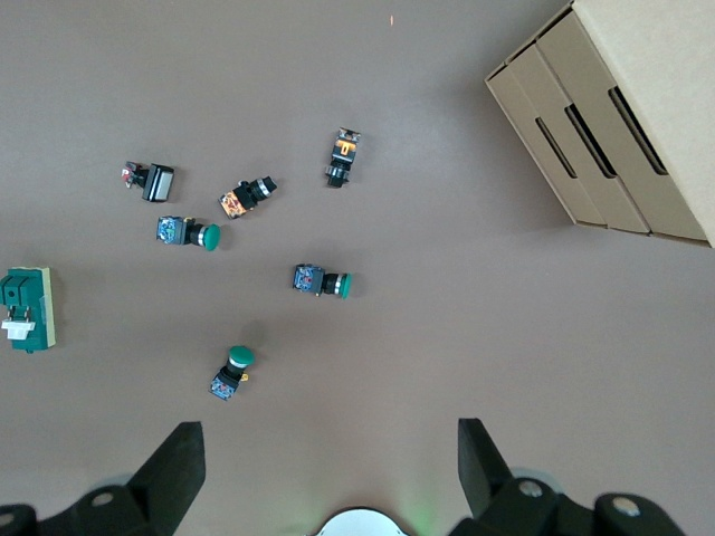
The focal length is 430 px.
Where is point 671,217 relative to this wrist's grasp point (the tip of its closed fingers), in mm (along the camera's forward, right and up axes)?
(235, 301, 109)

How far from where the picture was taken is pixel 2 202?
0.611m

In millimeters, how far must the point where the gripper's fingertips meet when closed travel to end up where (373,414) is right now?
541

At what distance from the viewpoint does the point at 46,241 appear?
24.52 inches

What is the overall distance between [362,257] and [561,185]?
28.8cm

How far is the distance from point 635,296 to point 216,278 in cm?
62.3

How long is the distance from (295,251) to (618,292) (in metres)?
0.482

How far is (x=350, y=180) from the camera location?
0.609 meters

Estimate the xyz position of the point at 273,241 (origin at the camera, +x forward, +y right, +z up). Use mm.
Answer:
(624, -126, 40)

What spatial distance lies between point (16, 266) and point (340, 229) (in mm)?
480

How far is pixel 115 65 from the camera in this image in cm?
57.8

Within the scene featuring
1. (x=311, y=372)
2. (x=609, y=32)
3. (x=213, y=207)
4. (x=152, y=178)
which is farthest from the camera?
(x=311, y=372)

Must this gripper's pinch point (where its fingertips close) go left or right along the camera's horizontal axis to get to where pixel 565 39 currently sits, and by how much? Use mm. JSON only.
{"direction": "right", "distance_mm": 189}

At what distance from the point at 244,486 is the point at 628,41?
0.761 meters

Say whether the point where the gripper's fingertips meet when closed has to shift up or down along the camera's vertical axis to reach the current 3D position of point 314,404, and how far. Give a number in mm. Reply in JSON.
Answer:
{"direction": "down", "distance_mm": 151}

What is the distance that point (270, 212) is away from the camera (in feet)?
2.023

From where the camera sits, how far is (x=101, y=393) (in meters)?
0.669

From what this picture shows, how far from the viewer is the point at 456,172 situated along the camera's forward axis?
0.607 metres

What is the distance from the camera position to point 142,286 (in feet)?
2.087

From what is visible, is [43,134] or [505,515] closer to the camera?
[505,515]

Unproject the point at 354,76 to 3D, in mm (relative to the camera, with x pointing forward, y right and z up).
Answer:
(582, -7, 262)

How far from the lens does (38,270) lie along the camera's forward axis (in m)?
0.614

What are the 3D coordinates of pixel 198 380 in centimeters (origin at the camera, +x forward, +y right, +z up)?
(66.5, -25.0, -17.1)

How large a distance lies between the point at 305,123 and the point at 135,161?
0.245 meters

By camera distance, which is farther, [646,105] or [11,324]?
[11,324]

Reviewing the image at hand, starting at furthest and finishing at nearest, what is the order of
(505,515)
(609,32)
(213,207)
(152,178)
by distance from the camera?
(213,207) → (152,178) → (609,32) → (505,515)

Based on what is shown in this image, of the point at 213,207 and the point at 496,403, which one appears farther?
the point at 496,403
